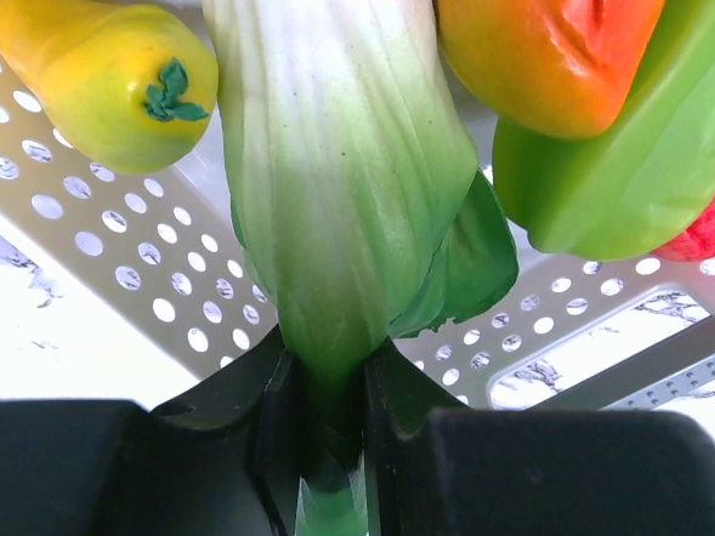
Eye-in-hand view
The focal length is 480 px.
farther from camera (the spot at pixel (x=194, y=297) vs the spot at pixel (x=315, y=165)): spot at pixel (x=194, y=297)
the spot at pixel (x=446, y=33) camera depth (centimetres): 9.5
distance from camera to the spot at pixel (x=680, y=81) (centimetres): 8.8
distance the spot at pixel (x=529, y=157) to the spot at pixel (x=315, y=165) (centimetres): 5.3
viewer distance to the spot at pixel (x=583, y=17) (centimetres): 8.1
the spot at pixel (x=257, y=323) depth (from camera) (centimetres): 19.0
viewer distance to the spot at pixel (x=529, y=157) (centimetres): 11.2
